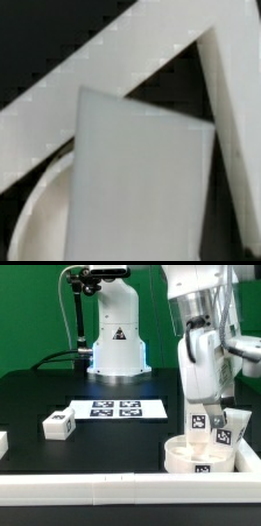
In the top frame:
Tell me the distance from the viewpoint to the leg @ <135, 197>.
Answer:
The distance between the lens and the leg @ <135, 197> is 7.2 cm.
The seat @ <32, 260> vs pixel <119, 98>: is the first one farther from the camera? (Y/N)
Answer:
Y
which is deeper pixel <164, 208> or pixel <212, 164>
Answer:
Ranking pixel <164, 208> and pixel <212, 164> by depth, the farther comes out as pixel <212, 164>.
